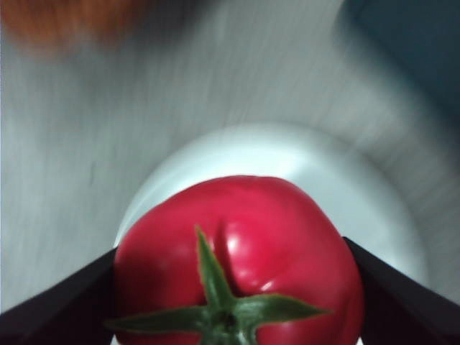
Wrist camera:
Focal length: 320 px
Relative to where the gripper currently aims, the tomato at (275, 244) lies 1 centimetre right and 2 centimetres up.
